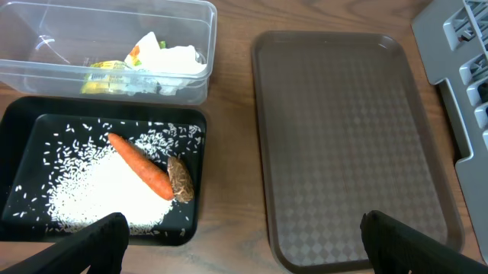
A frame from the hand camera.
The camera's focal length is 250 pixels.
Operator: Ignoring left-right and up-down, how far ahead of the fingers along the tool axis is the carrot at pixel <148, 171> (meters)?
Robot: about 0.214 meters
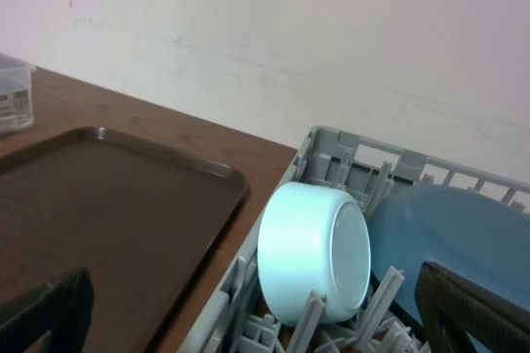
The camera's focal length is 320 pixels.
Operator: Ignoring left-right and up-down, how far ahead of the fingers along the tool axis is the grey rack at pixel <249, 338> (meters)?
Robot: about 0.110 meters
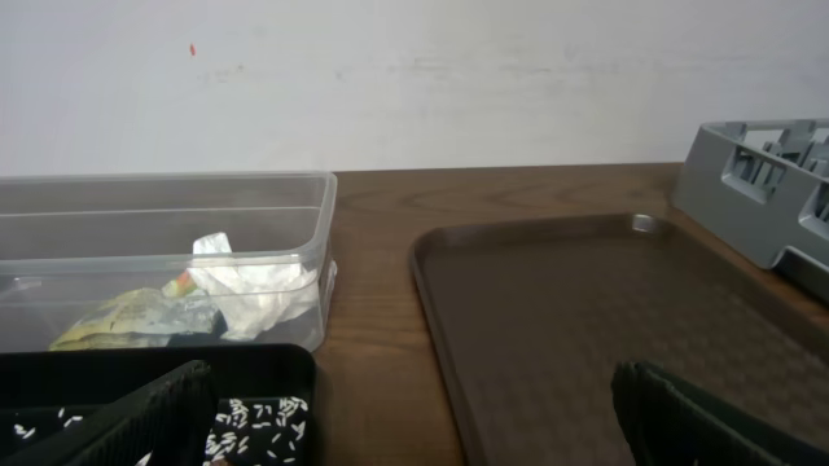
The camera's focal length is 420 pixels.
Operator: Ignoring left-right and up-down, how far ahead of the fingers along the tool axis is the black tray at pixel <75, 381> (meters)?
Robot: about 0.128 meters
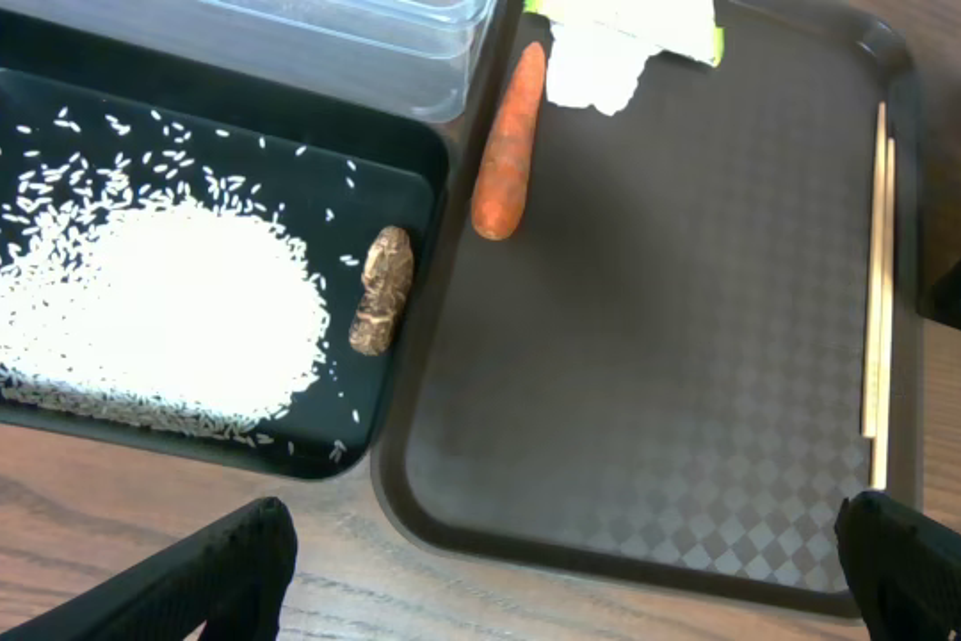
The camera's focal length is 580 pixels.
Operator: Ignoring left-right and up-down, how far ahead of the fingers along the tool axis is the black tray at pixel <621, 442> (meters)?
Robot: about 0.184 meters
